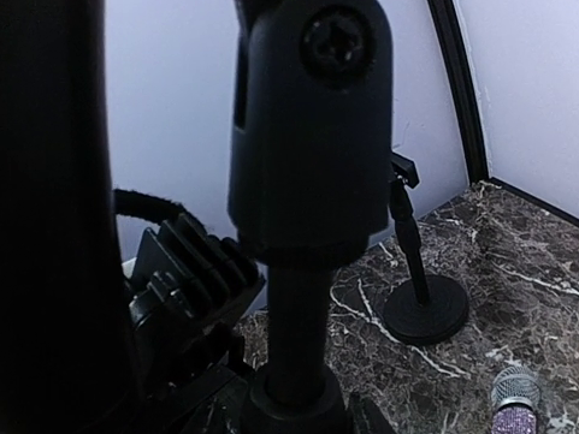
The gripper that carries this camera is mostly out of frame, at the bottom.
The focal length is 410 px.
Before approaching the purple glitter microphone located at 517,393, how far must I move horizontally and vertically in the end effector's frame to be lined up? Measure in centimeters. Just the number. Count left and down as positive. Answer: -20.6, 19.3
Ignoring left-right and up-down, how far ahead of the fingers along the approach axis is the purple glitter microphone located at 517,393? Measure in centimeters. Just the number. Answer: 14.1
